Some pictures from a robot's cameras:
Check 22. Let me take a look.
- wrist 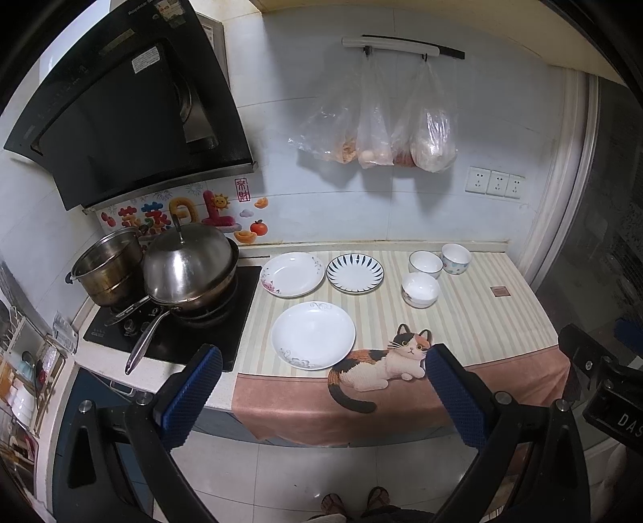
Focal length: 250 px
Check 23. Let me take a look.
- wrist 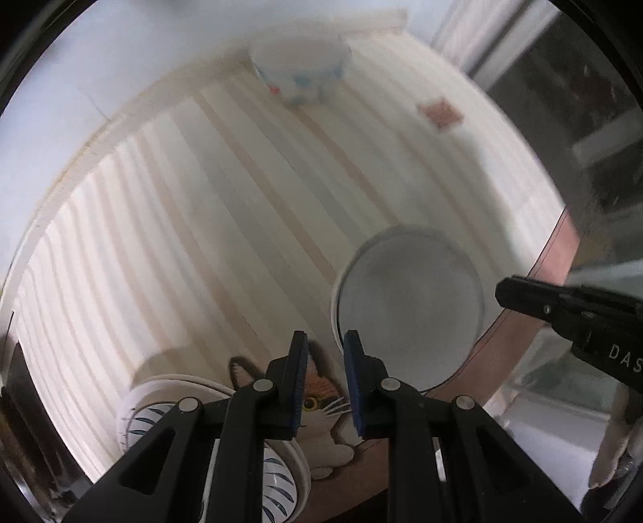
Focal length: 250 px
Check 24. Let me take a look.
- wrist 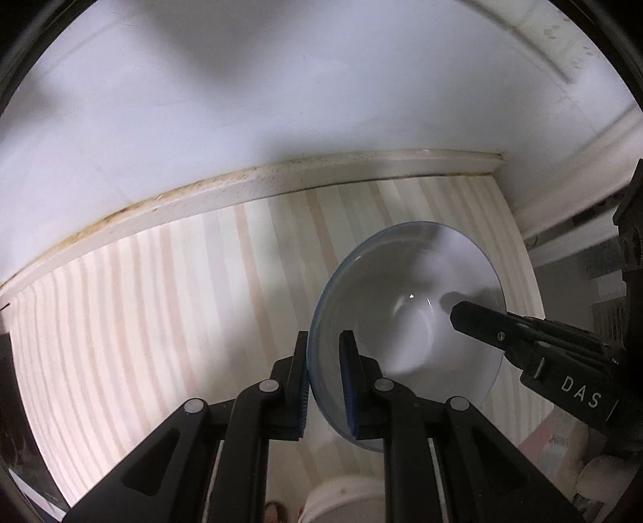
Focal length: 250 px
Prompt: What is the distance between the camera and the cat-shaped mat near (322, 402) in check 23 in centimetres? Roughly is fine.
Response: 20 cm

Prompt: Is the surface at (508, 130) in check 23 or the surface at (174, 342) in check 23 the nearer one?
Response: The surface at (174, 342) in check 23

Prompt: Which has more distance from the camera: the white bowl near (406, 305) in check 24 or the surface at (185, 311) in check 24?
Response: The surface at (185, 311) in check 24

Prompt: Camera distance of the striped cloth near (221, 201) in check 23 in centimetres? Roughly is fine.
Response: 22 cm

